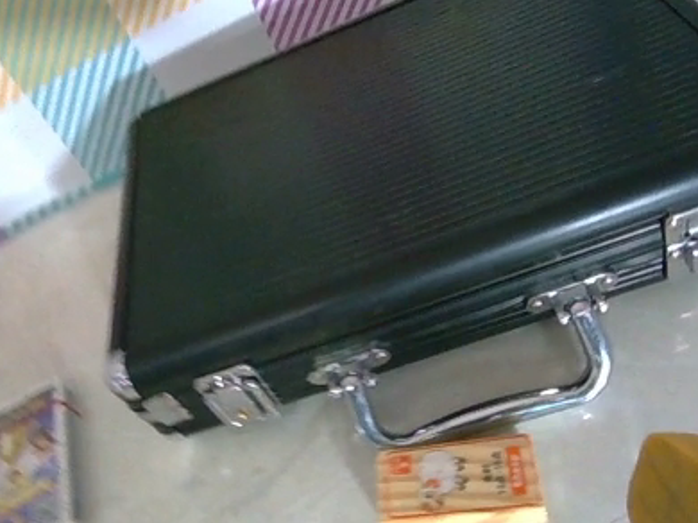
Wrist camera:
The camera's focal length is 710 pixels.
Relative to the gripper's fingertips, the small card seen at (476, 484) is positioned 7 cm to the right, 13 cm down and 12 cm forward.
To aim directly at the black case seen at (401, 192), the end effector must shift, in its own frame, down.
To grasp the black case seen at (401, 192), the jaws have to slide right.
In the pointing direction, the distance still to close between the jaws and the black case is 21 cm.
